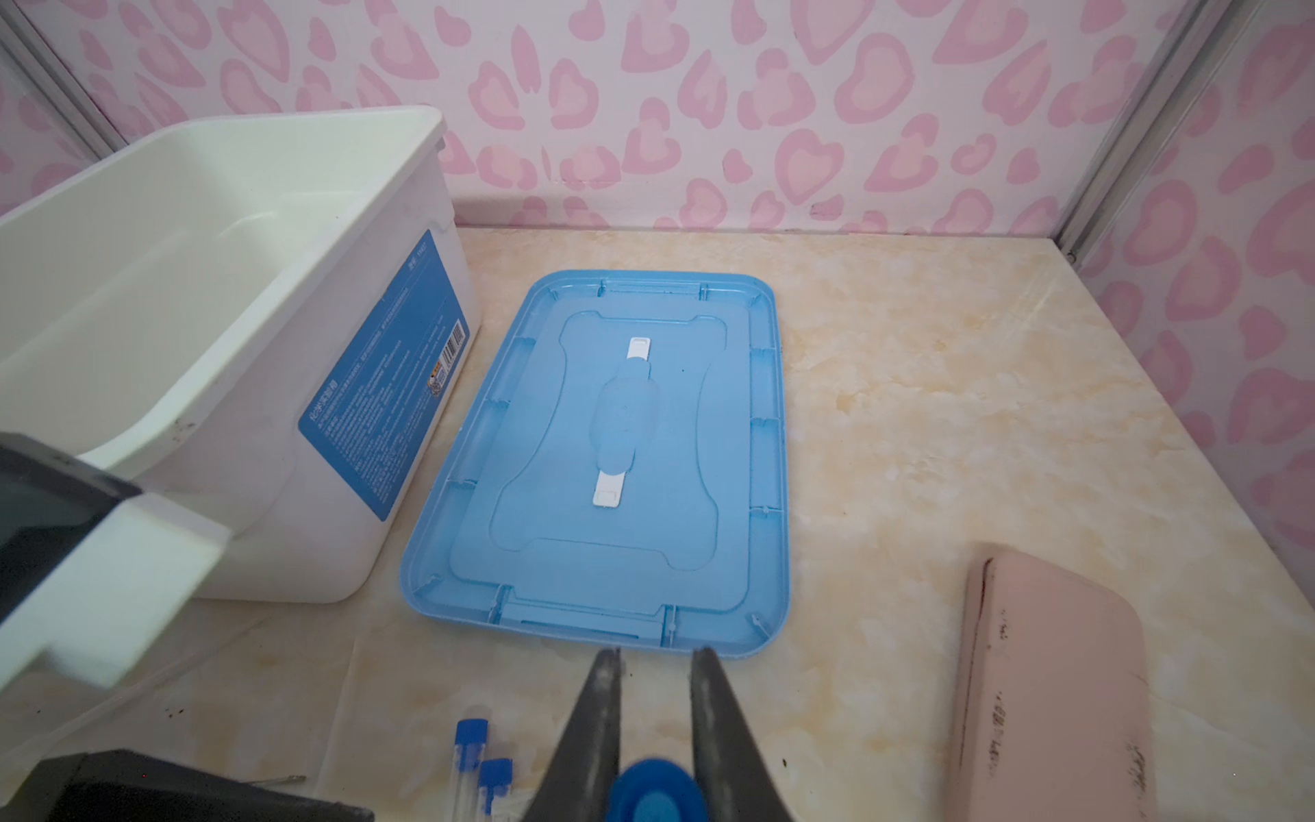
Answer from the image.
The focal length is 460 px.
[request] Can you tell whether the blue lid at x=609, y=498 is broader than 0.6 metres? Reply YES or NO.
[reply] NO
